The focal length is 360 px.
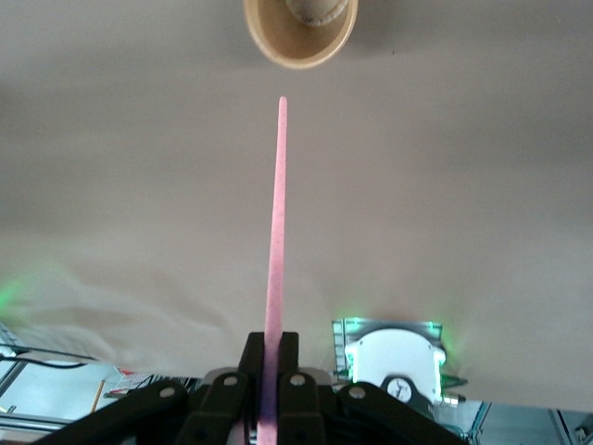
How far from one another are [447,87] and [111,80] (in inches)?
15.57

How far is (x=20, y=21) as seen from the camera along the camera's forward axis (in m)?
0.408

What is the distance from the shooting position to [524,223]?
1.570 ft

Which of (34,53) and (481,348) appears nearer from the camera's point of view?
(34,53)

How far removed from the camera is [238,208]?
0.535 m

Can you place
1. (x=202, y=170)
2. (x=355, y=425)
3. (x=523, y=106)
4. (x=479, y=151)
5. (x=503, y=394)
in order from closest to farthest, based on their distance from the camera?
(x=355, y=425)
(x=523, y=106)
(x=479, y=151)
(x=202, y=170)
(x=503, y=394)

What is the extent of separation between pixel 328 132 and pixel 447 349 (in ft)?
1.610

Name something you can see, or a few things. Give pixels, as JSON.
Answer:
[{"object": "chopstick", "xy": [275, 242]}]

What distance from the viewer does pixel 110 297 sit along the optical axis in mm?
734

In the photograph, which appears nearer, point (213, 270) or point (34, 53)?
point (34, 53)

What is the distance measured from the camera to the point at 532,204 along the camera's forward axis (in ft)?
1.505

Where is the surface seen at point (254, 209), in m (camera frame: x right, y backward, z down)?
(-0.066, -0.532, -0.022)

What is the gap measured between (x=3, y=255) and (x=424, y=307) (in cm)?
80.5

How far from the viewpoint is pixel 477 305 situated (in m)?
0.592

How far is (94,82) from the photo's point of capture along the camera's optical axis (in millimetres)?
441

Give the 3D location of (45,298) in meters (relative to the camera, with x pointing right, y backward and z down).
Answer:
(-0.553, -0.776, 0.164)

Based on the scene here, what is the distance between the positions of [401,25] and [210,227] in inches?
15.02

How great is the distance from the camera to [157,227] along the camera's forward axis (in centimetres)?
58.6
